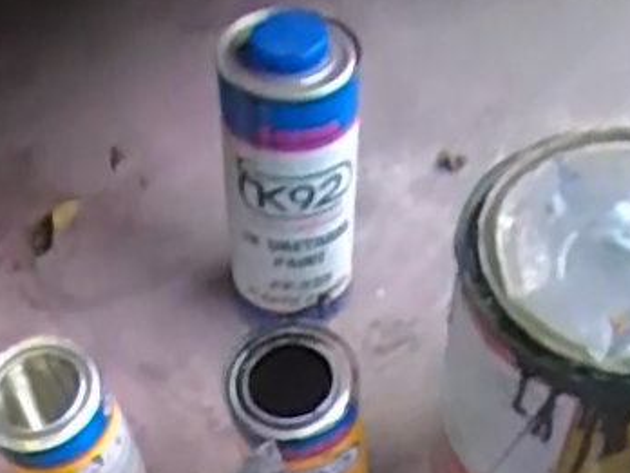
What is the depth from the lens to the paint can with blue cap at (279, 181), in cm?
72.2
